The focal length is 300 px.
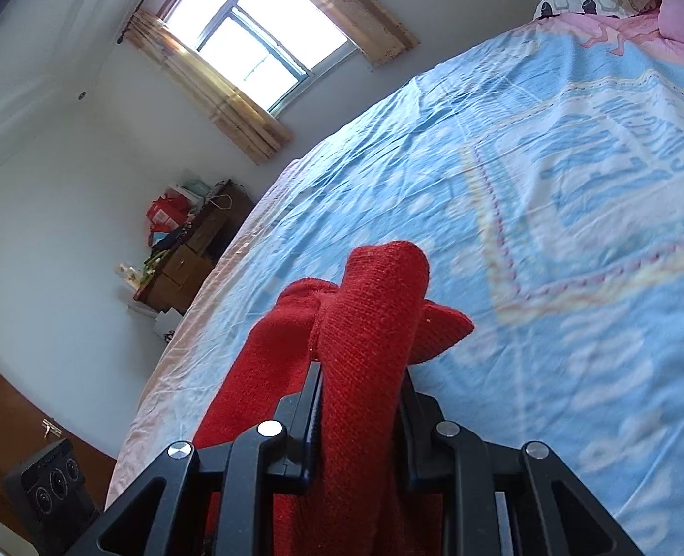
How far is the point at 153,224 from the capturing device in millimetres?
2157

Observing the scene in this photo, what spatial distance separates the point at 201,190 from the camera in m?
2.446

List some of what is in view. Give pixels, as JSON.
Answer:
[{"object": "black speaker", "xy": [52, 490]}]

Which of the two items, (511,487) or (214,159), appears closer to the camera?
(511,487)

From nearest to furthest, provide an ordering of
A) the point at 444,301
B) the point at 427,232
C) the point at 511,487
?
the point at 511,487
the point at 444,301
the point at 427,232

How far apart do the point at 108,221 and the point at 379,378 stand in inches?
108.32

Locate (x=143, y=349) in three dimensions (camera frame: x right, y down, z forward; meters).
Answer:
(-1.498, 0.516, 1.871)

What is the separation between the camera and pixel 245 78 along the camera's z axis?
1.825m

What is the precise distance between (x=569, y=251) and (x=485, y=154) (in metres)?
0.182

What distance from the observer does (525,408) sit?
0.120 metres

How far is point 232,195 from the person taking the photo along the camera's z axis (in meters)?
2.343

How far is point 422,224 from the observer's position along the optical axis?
29.1 cm

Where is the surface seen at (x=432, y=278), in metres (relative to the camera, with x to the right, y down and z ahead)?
(0.071, 0.000, 0.231)

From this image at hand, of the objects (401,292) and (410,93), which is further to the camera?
(410,93)

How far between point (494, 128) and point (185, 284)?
6.284 feet

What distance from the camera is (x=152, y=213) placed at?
209.0 centimetres

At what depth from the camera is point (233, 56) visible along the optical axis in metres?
1.694

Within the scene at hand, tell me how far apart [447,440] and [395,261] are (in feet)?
0.211
